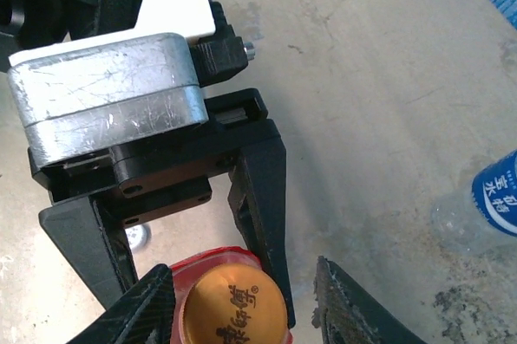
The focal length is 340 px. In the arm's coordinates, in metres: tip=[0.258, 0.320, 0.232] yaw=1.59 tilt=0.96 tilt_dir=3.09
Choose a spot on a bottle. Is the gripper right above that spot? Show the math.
Bottle: at (475, 217)
Where the gripper would land: (243, 281)
Gap right in the picture ≈ 0.215 m
Gap up in the picture ≈ 0.077 m
Picture right, in the arm's axes = (cos(yaw), sin(yaw)) = (cos(1.59), sin(1.59)) = (-0.019, 1.000)
Picture up, in the arm's axes = (-sin(yaw), cos(yaw)) = (-1.000, -0.019)
Move = gap right · picture right + gap up · picture up = 0.215 · (-0.019, 1.000) + 0.077 · (-1.000, -0.019) = (-0.081, 0.214) m
Goal = tip + move = (0.258, 0.320) + (-0.081, 0.214) = (0.177, 0.534) m
Length of the move = √((-0.081)² + 0.214²) = 0.229 m
Lined up (within 0.02 m)? 0.229 ≥ 0.02, so no
